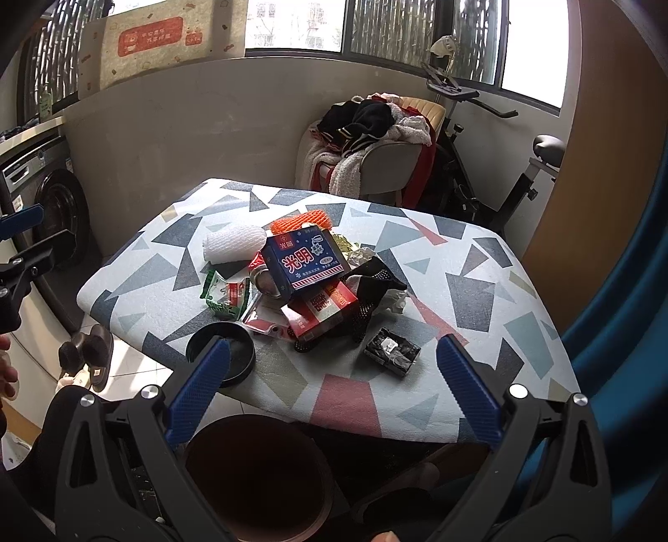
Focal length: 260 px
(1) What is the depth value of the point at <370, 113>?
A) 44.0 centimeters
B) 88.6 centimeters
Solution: B
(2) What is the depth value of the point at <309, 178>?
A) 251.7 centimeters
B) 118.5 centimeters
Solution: B
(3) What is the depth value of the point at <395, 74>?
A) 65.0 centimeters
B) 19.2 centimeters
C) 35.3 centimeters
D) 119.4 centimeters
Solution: D
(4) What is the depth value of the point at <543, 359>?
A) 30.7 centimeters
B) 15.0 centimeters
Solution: A
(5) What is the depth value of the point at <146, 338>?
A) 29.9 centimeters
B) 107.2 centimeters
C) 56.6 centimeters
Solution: A
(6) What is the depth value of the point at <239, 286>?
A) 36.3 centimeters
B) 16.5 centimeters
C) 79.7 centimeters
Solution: A
